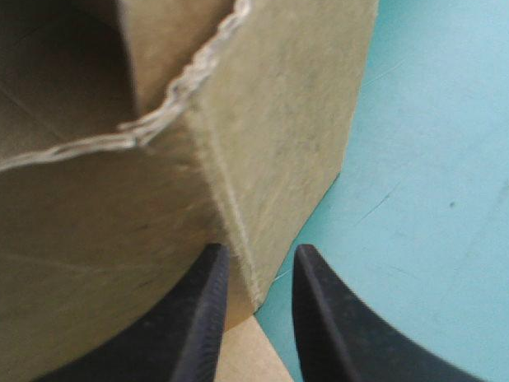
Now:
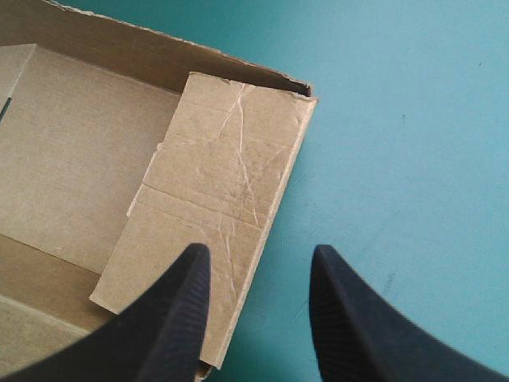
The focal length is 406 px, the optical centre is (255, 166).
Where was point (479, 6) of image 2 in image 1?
out of view
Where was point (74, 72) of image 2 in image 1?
out of view
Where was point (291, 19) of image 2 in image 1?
out of view
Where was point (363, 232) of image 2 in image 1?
[468, 132]
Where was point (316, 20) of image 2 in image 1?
out of view
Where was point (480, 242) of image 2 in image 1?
out of view
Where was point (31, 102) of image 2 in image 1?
out of view
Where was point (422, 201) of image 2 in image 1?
out of view
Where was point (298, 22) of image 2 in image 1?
out of view
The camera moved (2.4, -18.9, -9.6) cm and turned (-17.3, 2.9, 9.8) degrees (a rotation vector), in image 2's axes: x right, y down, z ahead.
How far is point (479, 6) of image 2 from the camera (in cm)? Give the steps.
Same point in image 1: out of view, so can't triangulate
Depth by eye ≈ 41.7 cm
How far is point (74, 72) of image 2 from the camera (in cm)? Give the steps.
Same point in image 1: out of view, so can't triangulate
Depth by eye ≈ 39.4 cm
